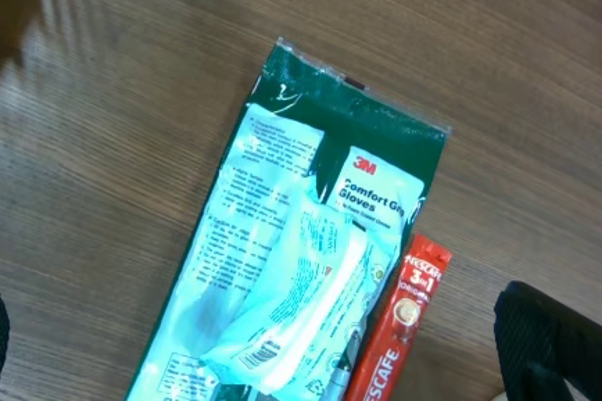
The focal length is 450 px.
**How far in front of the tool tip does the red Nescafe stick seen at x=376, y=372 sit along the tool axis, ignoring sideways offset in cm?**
12.3

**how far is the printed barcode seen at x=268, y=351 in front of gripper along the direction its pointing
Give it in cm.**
9.8

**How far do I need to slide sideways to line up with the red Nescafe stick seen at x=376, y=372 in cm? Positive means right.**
7.3

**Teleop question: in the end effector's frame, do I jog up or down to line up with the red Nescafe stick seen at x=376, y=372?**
down

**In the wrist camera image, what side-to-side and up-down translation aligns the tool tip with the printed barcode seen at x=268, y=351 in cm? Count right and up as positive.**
[0.4, -13.0]

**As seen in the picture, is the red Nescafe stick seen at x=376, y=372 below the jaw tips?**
yes

